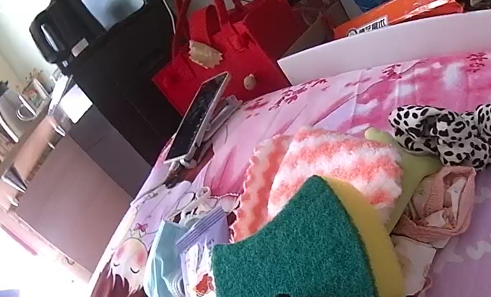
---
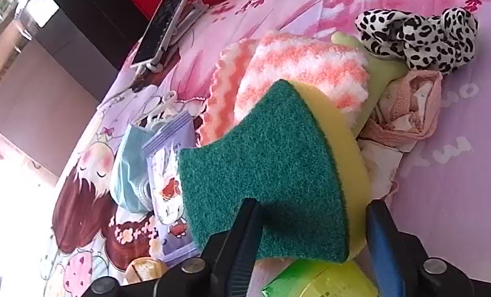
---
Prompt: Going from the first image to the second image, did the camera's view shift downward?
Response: yes

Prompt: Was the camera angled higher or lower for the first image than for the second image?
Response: higher

